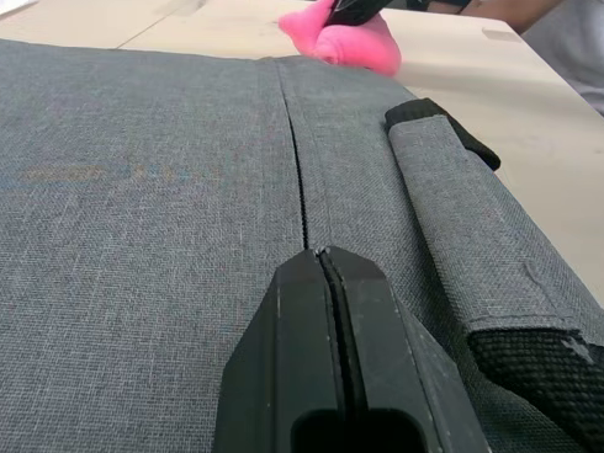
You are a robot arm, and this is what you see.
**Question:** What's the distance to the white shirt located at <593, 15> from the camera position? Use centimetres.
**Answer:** Close to 85.0 centimetres.

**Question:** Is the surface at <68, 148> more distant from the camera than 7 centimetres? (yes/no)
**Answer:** yes

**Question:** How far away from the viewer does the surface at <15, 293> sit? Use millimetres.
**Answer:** Depth: 103 millimetres.

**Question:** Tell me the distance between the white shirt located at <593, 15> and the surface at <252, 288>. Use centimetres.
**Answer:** Approximately 98.0 centimetres.

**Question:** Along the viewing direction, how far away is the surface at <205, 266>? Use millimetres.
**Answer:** The surface at <205, 266> sits about 115 millimetres away.

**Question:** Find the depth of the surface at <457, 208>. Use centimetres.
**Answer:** I'd estimate 12.3 centimetres.

